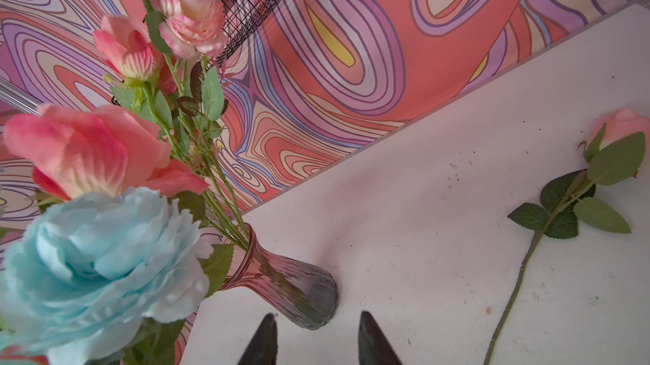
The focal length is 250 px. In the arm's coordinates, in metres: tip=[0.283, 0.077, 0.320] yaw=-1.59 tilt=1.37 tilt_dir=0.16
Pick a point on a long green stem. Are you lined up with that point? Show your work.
Long green stem: at (584, 184)
Spot straight below the gripper: below the picture
Offset right in the picture ≈ 0.184 m
Offset up in the picture ≈ 0.179 m
Picture right, in the arm's axes = (cos(yaw), sin(yaw)) = (cos(-1.59), sin(-1.59)) = (-0.019, -1.000)
Picture up, in the arm's axes = (-sin(yaw), cos(yaw)) = (1.000, -0.019)
Move = offset right · picture right + offset up · picture up = 0.184 · (-0.019, -1.000) + 0.179 · (1.000, -0.019) = (0.176, -0.187) m
Goal = tip + move = (0.283, 0.077) + (0.176, -0.187) = (0.459, -0.110) m
Length of the move = √(0.176² + (-0.187)²) = 0.257 m
Lined up (within 0.02 m)? 0.257 ≥ 0.02, so no
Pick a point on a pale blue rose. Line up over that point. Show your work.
Pale blue rose: at (101, 265)
Spot straight below the gripper: below the picture
Offset right in the picture ≈ -0.046 m
Offset up in the picture ≈ 0.014 m
Picture right, in the arm's axes = (cos(yaw), sin(yaw)) = (cos(-1.59), sin(-1.59)) = (-0.019, -1.000)
Picture up, in the arm's axes = (-sin(yaw), cos(yaw)) = (1.000, -0.019)
Move = offset right · picture right + offset up · picture up = -0.046 · (-0.019, -1.000) + 0.014 · (1.000, -0.019) = (0.015, 0.046) m
Goal = tip + move = (0.283, 0.077) + (0.015, 0.046) = (0.298, 0.123) m
Length of the move = √(0.015² + 0.046²) = 0.048 m
Lined up before the move (within 0.02 m)? 0.048 ≥ 0.02, so no
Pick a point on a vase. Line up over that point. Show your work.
Vase: at (293, 283)
Spot straight below the gripper: below the picture
Offset right in the picture ≈ -0.206 m
Offset up in the picture ≈ 0.164 m
Picture right, in the arm's axes = (cos(yaw), sin(yaw)) = (cos(-1.59), sin(-1.59)) = (-0.019, -1.000)
Picture up, in the arm's axes = (-sin(yaw), cos(yaw)) = (1.000, -0.019)
Move = offset right · picture right + offset up · picture up = -0.206 · (-0.019, -1.000) + 0.164 · (1.000, -0.019) = (0.168, 0.203) m
Goal = tip + move = (0.283, 0.077) + (0.168, 0.203) = (0.451, 0.280) m
Length of the move = √(0.168² + 0.203²) = 0.264 m
Lined up before the move (within 0.02 m)? 0.264 ≥ 0.02, so no
